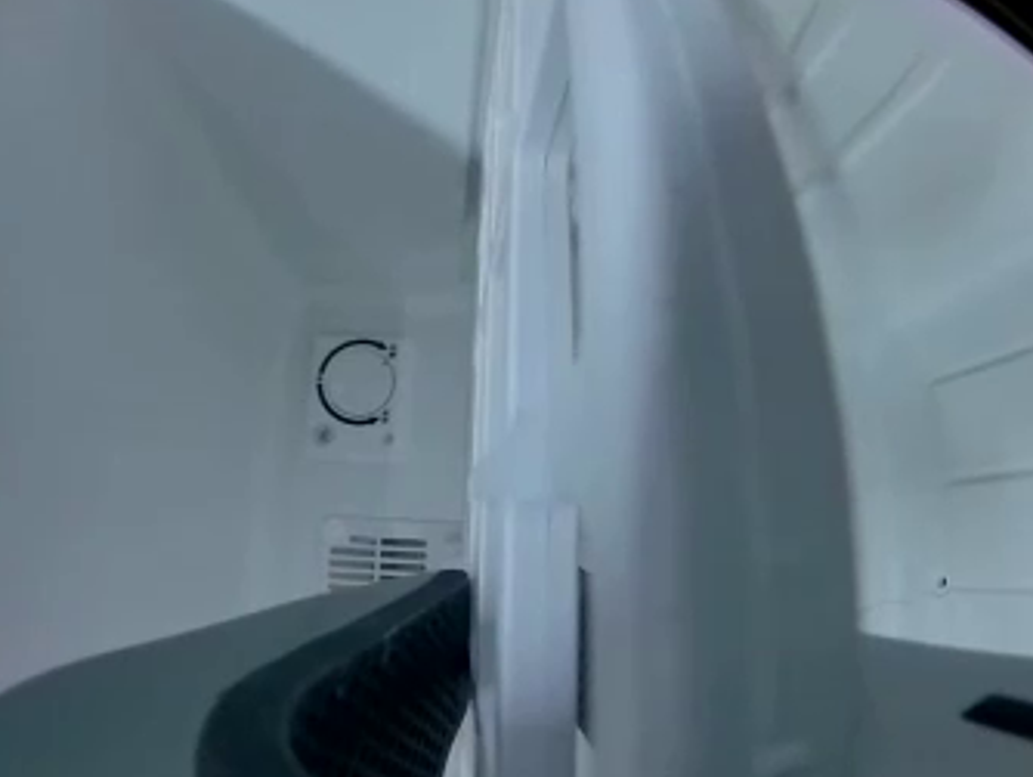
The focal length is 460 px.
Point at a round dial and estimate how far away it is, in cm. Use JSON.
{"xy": [360, 385], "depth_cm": 21.3}
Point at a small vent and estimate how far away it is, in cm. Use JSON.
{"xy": [394, 561], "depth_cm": 19.5}
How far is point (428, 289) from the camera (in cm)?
21.5
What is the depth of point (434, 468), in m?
0.207
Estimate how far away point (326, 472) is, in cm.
20.2
